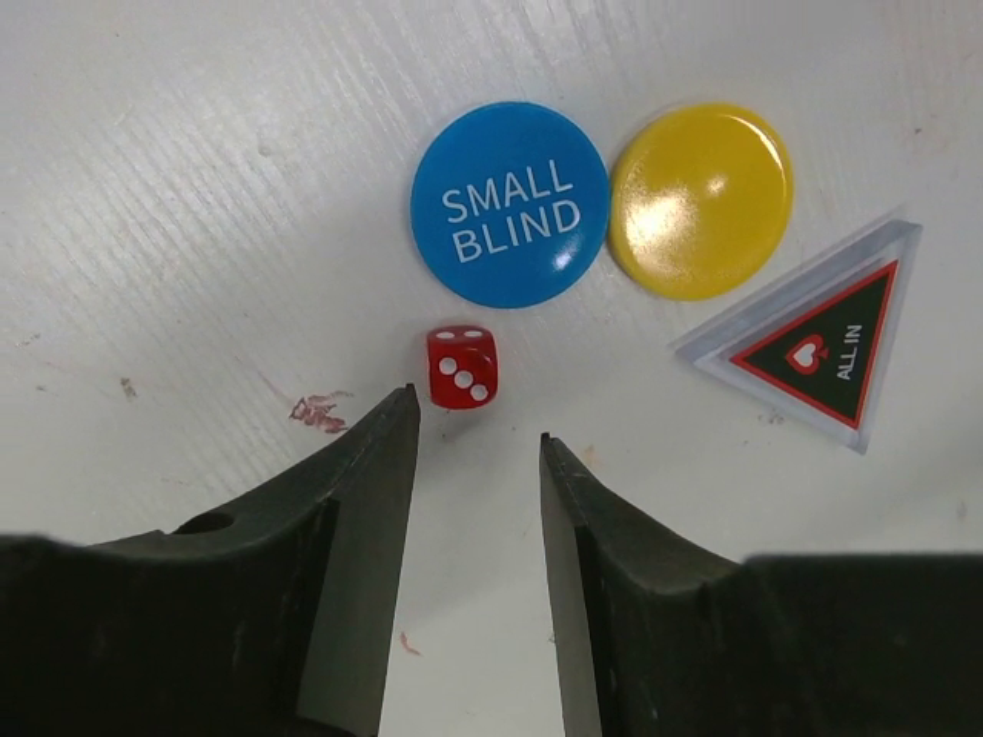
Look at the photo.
Would the red die go between two walls 30 millimeters apart?
=> Yes.
I'm curious how wide the blue disc located at (x=510, y=200) is. Use mm. Just the number.
=> 50
From the camera's point of view, which is nearer: the dark triangular token located at (x=807, y=344) or the blue disc located at (x=510, y=200)?
=> blue disc
what is distance between the yellow disc located at (x=701, y=183) and the blue disc located at (x=510, y=200)
Use mm. Just the number.
=> 50
